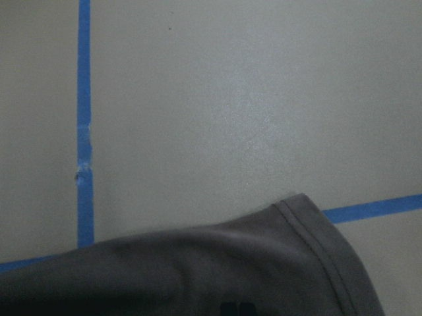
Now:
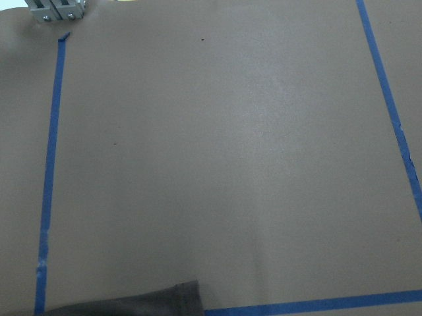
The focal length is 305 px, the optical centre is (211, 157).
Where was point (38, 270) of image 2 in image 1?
[78, 176]
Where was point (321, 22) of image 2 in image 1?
out of view
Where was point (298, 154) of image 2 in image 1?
[396, 36]
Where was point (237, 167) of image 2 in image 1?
[330, 50]
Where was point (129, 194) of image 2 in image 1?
[198, 81]
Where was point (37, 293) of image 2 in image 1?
[79, 207]
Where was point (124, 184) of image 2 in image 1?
[189, 71]
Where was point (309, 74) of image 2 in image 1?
out of view
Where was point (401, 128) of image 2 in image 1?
out of view
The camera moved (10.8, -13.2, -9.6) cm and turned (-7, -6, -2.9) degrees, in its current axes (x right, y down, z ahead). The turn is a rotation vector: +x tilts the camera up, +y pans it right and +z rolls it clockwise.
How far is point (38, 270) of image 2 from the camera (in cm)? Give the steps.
In image 1: (78, 176)
Lens distortion: small
Corrected for the turn = (78, 176) rotated by (7, 6, 2.9) degrees = (115, 133)
Disparity in y = 133 - 270 = -137 px
Pixels from centre = 133 - 157 = -24 px
Depth = (focal length * move down - pixels from centre * move ahead) / disparity = (305 * (-13.2) - (-24) * (-9.6)) / (-137) = (-4026 - 230.4) / (-137) = -4256.4 / (-137) = 31.1 cm
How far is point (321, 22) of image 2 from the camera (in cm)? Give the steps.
In image 1: out of view, so can't triangulate
Depth ~ 40.2 cm
